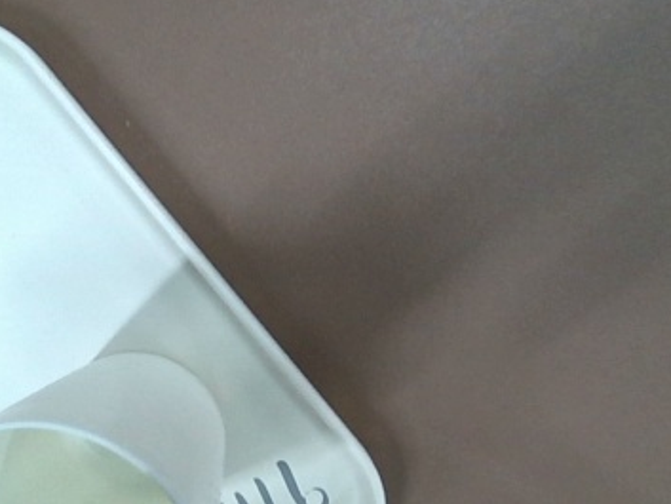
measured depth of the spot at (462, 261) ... 0.23m
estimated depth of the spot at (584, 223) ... 0.23m
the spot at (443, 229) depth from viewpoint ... 0.23m
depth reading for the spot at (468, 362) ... 0.24m
